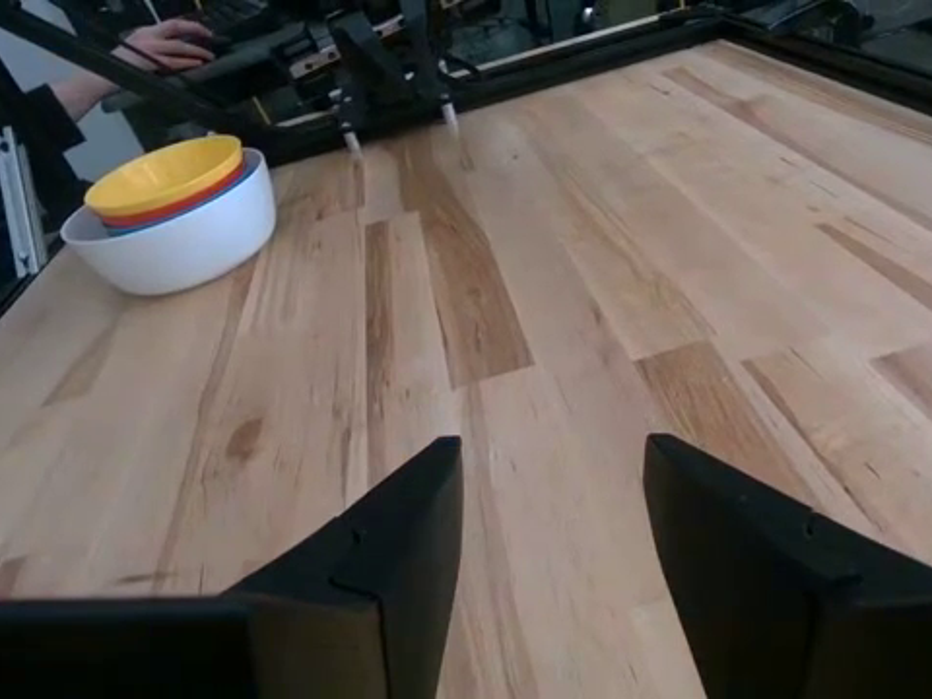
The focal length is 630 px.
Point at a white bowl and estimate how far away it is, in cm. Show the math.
Pixel: (156, 261)
Opposite edges: (89, 263), (273, 199)
Size in pixels = √((273 − 89)² + (263 − 199)²) = 195 px
Actual size ≈ 13.8 cm
Depth = focal length × actual size ÷ size in pixels = 630 × 13.8 ÷ 195 = 44.6 cm
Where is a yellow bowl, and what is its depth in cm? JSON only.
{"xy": [162, 167], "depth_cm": 51.5}
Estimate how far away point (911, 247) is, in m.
0.331
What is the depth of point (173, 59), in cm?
91.3
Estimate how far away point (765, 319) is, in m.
0.312
